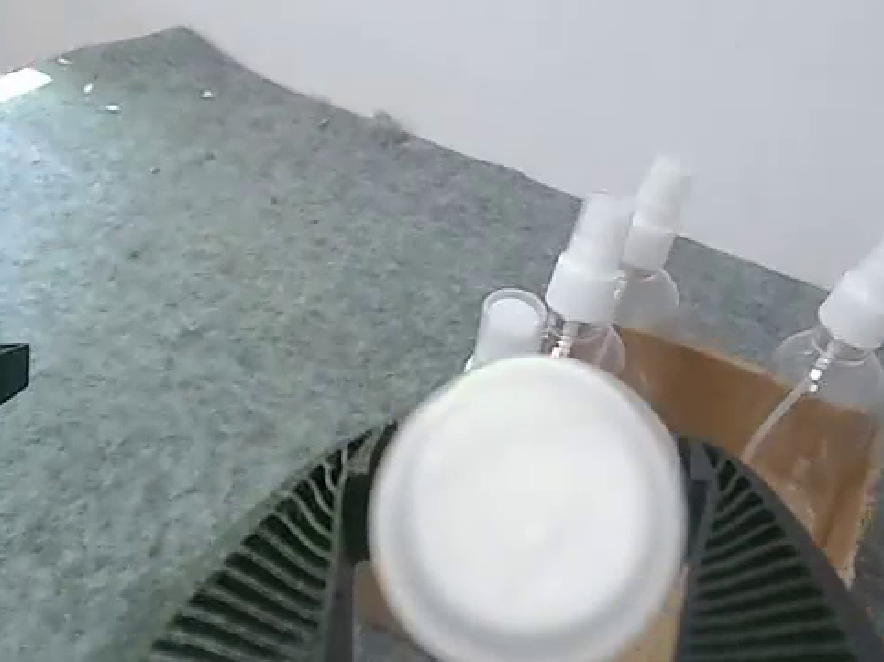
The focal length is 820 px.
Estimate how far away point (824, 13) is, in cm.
40.9
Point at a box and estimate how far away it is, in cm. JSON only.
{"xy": [710, 395], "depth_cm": 36.7}
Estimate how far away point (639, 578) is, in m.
0.10
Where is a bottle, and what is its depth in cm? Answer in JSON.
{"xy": [584, 283], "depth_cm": 27.0}
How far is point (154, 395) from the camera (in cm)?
38.1
